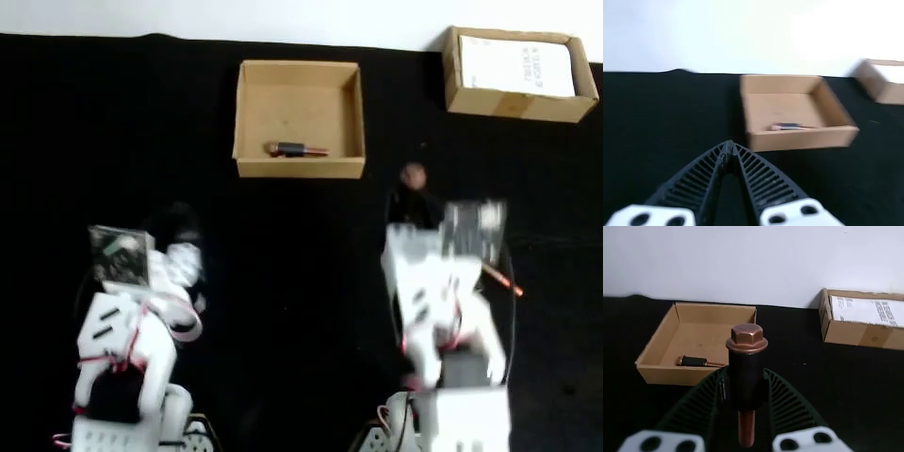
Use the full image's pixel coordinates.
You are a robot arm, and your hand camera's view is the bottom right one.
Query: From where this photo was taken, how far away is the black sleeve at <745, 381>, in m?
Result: ~0.12 meters
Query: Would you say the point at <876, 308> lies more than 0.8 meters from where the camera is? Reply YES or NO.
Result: NO
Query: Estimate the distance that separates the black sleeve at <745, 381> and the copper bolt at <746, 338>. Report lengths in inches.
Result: ~1 inch
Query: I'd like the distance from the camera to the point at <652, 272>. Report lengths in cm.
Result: ~43 centimeters
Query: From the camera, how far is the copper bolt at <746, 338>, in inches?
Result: ~4 inches
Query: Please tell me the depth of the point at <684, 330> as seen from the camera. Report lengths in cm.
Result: ~39 centimeters
